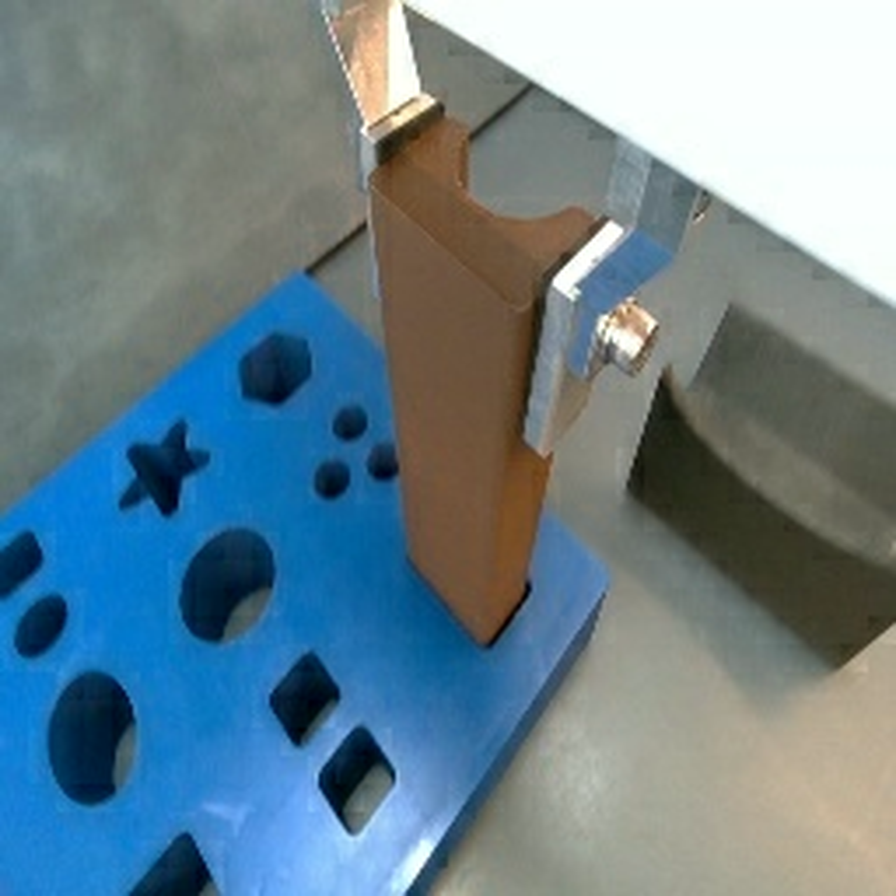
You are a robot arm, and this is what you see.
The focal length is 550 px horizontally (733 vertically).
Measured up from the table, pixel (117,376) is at 0.8 in.
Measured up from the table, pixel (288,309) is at 1.8 in.
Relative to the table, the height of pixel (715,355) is 0.7 in.
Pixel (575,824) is 0.0 in above the table.
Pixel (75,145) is 3.8 in above the table.
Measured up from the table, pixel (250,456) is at 1.9 in.
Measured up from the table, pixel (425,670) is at 1.9 in.
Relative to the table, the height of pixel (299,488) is 1.9 in.
